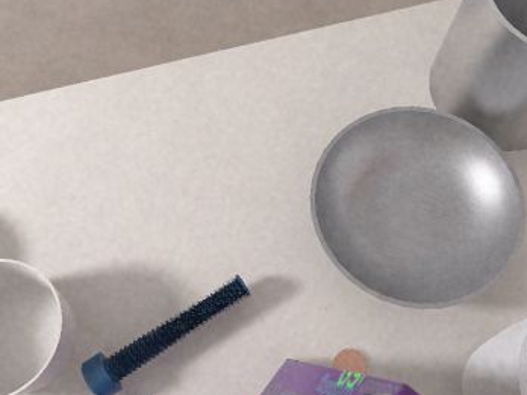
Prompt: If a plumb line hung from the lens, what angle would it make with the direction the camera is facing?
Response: roughly 20°

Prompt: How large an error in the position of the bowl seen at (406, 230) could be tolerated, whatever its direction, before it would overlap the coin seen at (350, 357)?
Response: roughly 4 cm

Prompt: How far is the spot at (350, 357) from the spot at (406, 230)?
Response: roughly 9 cm

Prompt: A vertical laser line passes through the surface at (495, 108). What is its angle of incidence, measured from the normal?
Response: roughly 90°

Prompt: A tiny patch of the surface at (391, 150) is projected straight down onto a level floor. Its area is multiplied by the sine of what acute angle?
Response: roughly 56°

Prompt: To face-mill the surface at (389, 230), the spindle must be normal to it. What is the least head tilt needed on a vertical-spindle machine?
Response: roughly 0°

